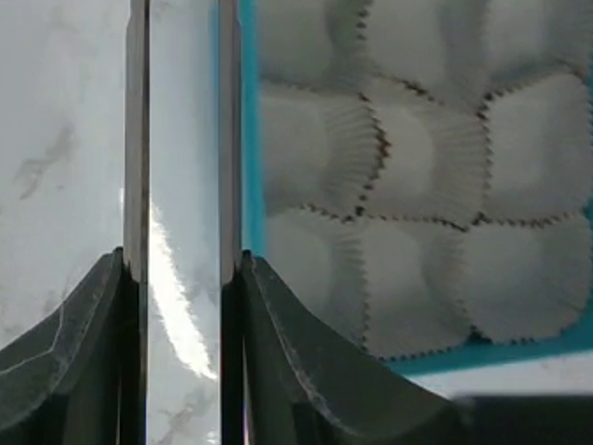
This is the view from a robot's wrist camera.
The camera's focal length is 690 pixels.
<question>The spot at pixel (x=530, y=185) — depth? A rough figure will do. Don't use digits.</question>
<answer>Fourteen inches.</answer>
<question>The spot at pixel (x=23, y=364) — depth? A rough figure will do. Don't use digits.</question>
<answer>Three inches.</answer>
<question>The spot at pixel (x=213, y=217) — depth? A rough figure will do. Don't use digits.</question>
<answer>Thirteen inches.</answer>
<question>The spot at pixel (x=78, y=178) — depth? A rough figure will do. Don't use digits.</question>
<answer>Twelve inches.</answer>
